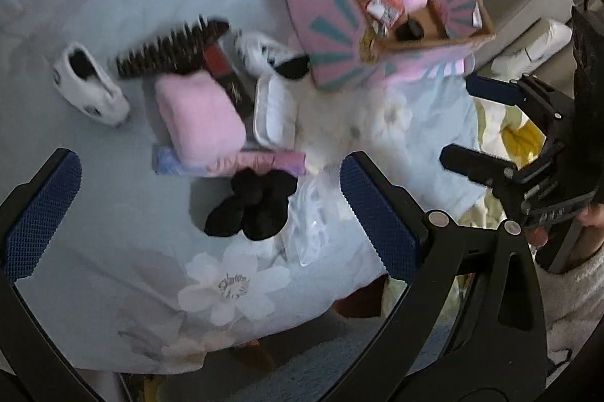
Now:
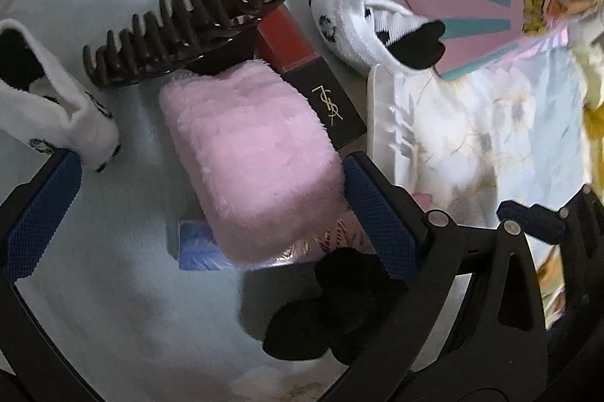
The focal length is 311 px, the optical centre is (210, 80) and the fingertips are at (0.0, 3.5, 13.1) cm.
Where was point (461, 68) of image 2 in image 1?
[330, 82]
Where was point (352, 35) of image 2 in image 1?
[253, 60]
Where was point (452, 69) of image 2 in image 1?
[324, 82]
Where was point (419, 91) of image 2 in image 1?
[299, 95]
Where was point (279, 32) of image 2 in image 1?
[213, 57]
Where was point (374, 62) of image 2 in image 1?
[263, 74]
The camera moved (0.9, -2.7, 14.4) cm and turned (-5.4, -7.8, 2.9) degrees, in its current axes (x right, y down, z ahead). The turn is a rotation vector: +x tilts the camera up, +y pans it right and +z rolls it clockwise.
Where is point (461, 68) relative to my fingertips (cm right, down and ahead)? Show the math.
In image 1: (330, 82)
Lens distortion: too large to triangulate
Estimated depth: about 14.7 cm
Right of the camera: about 15.7 cm
Down from the camera: about -0.7 cm
Offset = (right, down, depth) - fingertips = (15.7, -0.7, 14.7) - (0.0, 3.5, 13.1) = (15.7, -4.2, 1.6) cm
Would the fingertips close on that exact spot? no
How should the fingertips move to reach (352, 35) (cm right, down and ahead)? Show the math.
In image 1: (253, 60)
Lens distortion: too large to triangulate
Estimated depth: about 14.1 cm
Right of the camera: about 7.0 cm
Down from the camera: about -2.2 cm
Offset = (right, down, depth) - fingertips = (7.0, -2.2, 14.1) - (0.0, 3.5, 13.1) = (7.0, -5.7, 1.0) cm
Would the fingertips close on that exact spot? no
